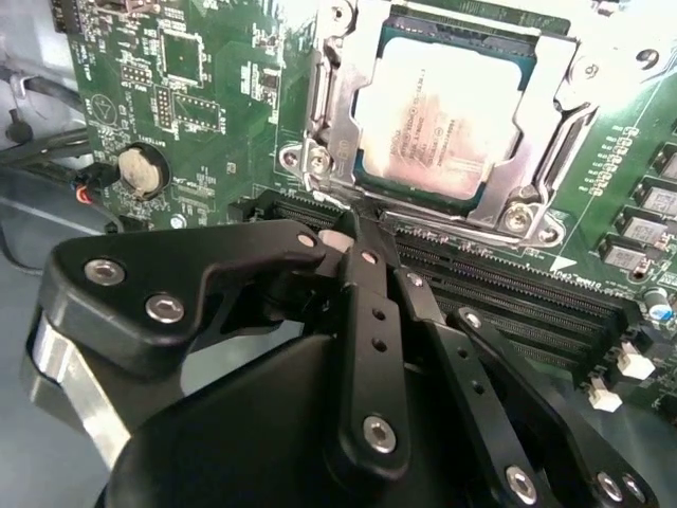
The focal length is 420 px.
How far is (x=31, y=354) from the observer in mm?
74

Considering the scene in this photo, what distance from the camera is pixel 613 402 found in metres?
0.149

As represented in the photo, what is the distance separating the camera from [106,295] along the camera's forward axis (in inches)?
2.60

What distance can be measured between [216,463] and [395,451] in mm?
25

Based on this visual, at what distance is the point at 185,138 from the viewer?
6.54 inches

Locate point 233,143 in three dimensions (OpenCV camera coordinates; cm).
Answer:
(-3.9, -4.2, 16.1)

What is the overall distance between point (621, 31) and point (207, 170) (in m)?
0.143

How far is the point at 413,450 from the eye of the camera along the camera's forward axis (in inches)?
2.79

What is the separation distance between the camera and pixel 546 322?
15.8cm

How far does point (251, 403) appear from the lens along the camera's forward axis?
66 mm

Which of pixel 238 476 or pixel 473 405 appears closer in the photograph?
pixel 238 476

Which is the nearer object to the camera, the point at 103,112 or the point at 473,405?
the point at 473,405

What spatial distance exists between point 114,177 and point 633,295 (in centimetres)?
21.1

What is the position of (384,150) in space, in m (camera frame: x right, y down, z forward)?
(0.015, -0.032, 0.135)

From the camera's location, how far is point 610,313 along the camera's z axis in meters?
0.145

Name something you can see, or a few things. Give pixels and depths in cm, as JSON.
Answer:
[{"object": "cpu cover", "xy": [561, 139], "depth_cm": 11.8}, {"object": "green motherboard", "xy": [202, 95], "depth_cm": 15.4}]
